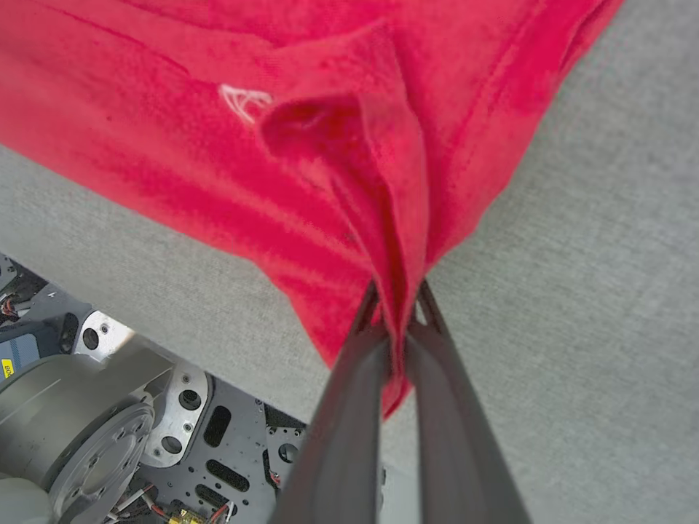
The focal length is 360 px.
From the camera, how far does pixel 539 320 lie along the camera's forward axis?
0.119 m

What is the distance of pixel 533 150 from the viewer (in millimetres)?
105

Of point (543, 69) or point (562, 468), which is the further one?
point (562, 468)

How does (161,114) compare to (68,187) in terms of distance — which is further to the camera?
(68,187)

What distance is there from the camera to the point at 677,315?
106 millimetres

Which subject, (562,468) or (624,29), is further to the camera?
(562,468)

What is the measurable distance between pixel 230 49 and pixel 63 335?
0.508 m

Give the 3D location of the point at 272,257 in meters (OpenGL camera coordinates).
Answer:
(-0.028, 0.002, -0.138)

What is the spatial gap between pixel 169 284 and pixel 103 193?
0.143 ft

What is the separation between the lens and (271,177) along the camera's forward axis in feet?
0.423

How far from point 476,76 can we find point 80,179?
0.504 ft

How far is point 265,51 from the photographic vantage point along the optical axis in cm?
11.1

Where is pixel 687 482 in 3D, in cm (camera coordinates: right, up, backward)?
(13.0, -8.6, -11.9)

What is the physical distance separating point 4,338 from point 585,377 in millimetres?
594

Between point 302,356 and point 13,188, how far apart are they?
6.01 inches

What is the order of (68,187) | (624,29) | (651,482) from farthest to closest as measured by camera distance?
1. (68,187)
2. (651,482)
3. (624,29)

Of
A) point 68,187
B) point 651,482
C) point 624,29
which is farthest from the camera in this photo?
point 68,187

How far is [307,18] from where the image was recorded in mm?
107

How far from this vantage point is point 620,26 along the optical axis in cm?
9.1

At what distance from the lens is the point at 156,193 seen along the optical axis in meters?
0.143

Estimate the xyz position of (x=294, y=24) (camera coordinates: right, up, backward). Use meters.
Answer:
(-0.017, 0.072, -0.108)

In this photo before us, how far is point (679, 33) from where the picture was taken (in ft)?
0.287

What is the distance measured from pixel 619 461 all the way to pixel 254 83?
0.621ft
